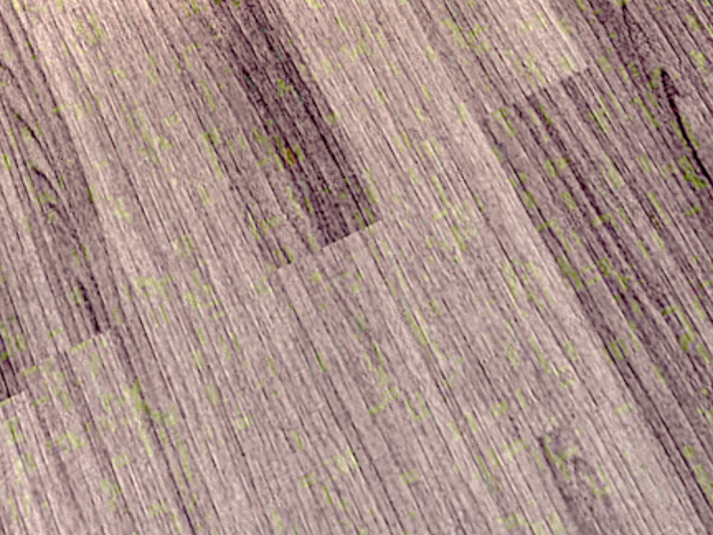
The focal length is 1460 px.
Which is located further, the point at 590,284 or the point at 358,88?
the point at 358,88

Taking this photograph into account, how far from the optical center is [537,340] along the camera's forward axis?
1.31m

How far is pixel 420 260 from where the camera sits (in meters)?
1.36

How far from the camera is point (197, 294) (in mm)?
1389

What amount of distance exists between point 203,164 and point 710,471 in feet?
1.86

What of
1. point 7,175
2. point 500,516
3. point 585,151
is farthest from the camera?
point 7,175

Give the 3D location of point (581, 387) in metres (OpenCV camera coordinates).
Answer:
(0.20, 0.11, 1.28)

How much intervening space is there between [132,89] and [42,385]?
0.31 metres

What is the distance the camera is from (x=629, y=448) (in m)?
1.26

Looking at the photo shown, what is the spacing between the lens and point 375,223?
138 cm

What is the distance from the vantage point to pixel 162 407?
1.35 metres

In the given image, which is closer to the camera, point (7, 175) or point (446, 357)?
point (446, 357)

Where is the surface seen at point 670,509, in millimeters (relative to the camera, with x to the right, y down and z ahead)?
(266, 205, 1229)

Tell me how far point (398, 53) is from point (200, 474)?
451 mm

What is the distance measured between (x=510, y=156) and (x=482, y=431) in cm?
27

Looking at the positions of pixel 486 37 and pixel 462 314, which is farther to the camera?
pixel 486 37

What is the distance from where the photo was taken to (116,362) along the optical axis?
4.52 ft

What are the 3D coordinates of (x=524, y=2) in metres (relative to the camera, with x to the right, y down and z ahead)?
(0.17, -0.26, 1.44)

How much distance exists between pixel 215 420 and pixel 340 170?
265mm

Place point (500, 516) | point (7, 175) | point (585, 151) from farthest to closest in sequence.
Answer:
point (7, 175) → point (585, 151) → point (500, 516)

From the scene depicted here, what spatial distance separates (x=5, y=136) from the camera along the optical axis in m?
1.50

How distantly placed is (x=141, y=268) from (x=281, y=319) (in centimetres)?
15

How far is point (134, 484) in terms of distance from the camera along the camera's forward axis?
4.36 feet
